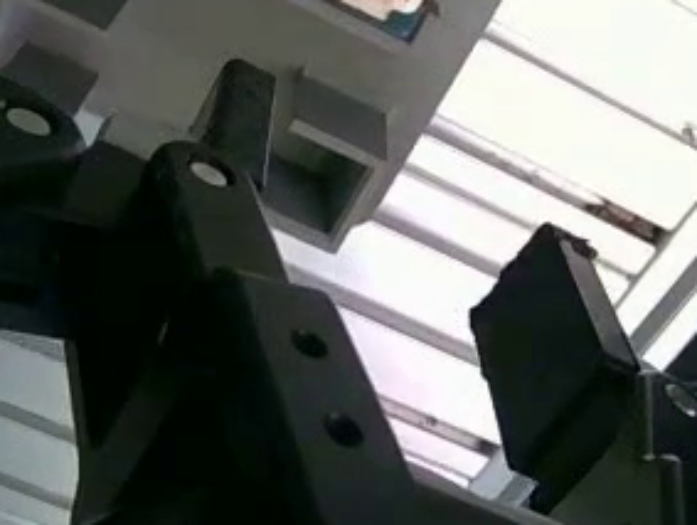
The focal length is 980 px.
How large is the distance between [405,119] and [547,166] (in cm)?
5.6

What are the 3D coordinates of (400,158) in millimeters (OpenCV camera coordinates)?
(18, -37, 343)

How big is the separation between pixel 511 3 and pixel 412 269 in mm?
107

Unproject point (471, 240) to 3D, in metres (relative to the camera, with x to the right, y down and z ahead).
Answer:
(0.046, -0.008, 0.367)

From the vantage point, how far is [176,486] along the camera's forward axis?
81 millimetres

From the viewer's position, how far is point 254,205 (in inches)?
4.28

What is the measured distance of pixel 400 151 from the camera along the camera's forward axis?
0.342 metres

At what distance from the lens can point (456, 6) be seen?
31.3 centimetres

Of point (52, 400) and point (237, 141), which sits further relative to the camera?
point (52, 400)

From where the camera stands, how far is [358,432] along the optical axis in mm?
80

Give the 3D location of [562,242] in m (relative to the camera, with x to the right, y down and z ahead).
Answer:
(0.032, -0.003, 0.145)

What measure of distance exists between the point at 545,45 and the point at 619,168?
56 mm

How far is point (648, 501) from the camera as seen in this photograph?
9.7cm

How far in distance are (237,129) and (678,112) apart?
25.2cm

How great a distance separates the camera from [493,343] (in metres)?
0.148

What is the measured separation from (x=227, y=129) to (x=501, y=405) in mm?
55

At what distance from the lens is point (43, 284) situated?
0.103 m

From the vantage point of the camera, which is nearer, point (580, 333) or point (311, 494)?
point (311, 494)

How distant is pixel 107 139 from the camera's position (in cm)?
11.8

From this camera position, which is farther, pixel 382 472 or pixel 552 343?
pixel 552 343

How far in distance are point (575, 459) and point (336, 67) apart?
22.1cm

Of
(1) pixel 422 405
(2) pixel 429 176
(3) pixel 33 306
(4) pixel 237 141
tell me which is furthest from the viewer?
(1) pixel 422 405

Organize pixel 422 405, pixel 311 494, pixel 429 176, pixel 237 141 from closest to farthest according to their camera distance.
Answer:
1. pixel 311 494
2. pixel 237 141
3. pixel 429 176
4. pixel 422 405
